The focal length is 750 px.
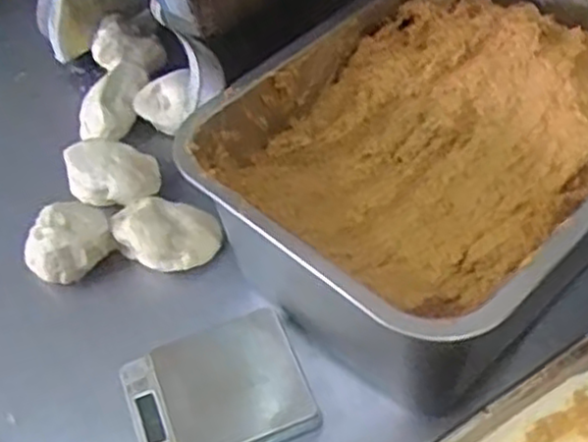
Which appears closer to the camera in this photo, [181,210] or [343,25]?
[343,25]

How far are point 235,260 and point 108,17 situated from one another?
1.084ft

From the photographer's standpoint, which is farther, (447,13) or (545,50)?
(447,13)

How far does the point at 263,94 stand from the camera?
568 mm

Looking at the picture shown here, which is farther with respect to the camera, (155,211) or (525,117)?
(155,211)

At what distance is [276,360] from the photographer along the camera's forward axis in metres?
0.553

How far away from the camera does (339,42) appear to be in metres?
0.594

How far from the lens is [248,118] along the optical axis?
22.32 inches

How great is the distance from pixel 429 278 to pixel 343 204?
10.3cm

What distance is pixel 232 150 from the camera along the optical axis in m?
0.567

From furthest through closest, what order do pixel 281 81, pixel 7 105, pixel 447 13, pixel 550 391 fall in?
pixel 7 105, pixel 447 13, pixel 281 81, pixel 550 391

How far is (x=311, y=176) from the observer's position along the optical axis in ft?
1.957

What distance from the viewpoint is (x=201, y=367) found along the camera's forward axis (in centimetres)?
55.8

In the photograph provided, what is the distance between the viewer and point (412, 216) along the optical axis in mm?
580

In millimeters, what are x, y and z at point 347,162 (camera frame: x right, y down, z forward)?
(43, -46, 602)

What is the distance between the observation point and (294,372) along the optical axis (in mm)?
541

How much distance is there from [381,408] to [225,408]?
11.3cm

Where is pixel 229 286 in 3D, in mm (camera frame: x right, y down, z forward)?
(-56, 57, 653)

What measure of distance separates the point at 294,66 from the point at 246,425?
0.874 feet

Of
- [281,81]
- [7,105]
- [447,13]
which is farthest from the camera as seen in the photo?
[7,105]

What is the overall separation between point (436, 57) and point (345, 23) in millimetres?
79

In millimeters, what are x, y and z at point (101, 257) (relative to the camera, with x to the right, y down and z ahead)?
(-160, 31, 636)

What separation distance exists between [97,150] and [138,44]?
0.527 feet
